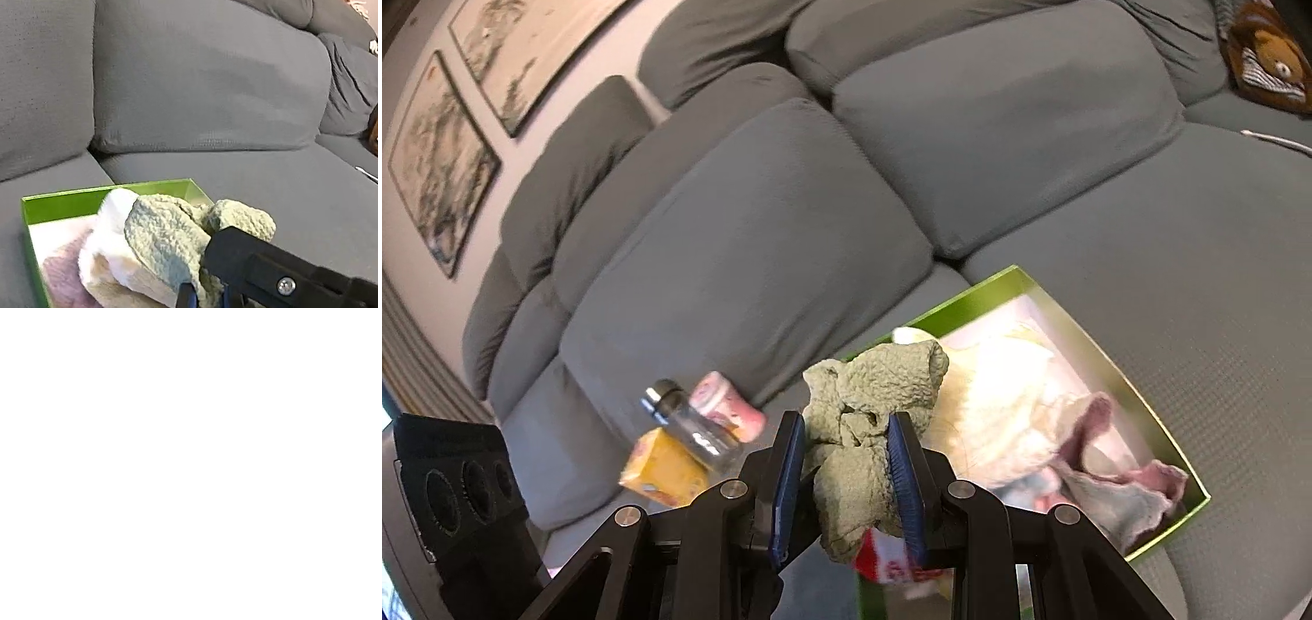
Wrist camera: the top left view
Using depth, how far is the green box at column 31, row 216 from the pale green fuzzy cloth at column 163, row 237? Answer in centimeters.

20.2 centimetres

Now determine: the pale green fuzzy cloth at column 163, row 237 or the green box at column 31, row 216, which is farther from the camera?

the green box

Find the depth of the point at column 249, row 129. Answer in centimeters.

66.7 centimetres

